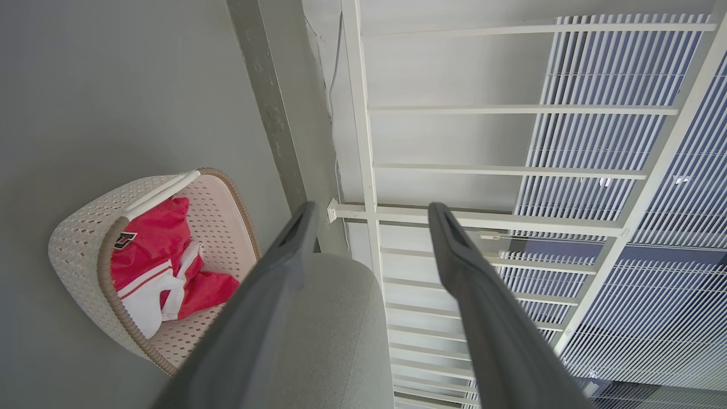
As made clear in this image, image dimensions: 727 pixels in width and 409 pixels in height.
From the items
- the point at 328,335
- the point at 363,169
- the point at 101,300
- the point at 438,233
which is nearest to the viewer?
the point at 438,233

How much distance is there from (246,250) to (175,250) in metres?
0.126

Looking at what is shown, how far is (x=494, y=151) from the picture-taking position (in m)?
1.051

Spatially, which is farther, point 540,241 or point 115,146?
point 540,241

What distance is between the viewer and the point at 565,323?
3.786 feet

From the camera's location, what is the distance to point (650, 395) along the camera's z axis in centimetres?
144.3

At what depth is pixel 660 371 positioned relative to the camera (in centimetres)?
132.5

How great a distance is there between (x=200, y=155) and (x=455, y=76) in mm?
825

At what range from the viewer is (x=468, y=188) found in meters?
1.150

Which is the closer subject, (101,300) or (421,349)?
(101,300)

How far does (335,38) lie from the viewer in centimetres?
89.8

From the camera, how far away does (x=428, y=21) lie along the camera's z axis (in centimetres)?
85.0

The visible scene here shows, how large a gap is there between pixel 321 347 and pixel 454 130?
850 mm

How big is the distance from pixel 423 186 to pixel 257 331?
1.165 m

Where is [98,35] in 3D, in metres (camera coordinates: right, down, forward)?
(-0.370, -0.226, 0.367)

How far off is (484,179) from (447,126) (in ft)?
0.879

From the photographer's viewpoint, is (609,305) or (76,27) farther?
(609,305)

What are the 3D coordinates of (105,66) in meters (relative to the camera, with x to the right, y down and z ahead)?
(-0.368, -0.187, 0.380)

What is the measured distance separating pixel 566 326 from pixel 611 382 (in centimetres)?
77.2

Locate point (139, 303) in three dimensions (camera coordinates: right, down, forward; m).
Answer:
(-0.319, 0.154, 0.385)

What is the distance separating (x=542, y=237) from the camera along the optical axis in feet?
3.323

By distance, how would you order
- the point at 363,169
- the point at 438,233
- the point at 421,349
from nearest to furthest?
the point at 438,233, the point at 363,169, the point at 421,349

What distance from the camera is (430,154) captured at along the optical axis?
1.116 meters
